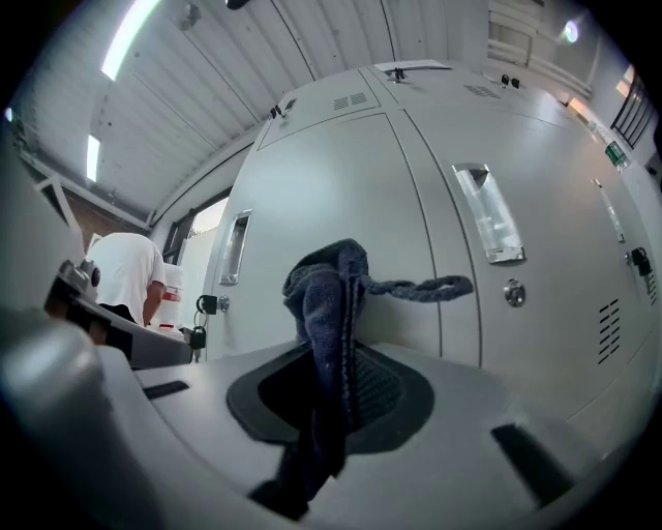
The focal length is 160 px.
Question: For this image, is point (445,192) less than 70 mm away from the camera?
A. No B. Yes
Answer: A. No

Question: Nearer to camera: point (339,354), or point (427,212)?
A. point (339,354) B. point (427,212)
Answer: A. point (339,354)

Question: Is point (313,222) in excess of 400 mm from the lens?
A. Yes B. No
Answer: B. No

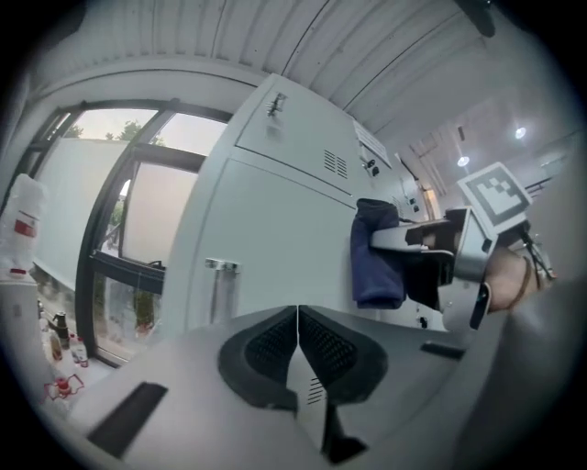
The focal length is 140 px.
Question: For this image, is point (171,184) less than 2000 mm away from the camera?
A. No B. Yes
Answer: B. Yes

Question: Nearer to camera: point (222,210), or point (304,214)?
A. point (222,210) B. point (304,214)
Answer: A. point (222,210)

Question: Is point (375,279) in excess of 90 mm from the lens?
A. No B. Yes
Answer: B. Yes

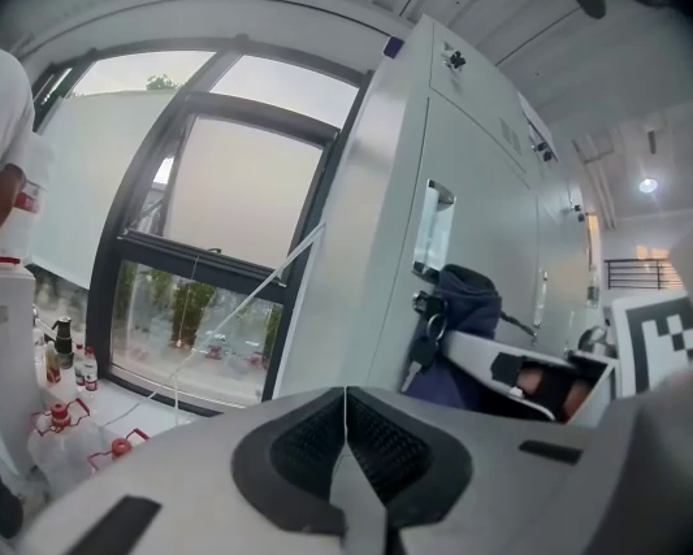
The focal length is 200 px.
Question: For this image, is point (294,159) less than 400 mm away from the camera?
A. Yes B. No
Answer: B. No

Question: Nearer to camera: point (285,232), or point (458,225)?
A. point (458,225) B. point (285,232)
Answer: A. point (458,225)

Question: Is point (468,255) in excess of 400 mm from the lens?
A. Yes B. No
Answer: B. No

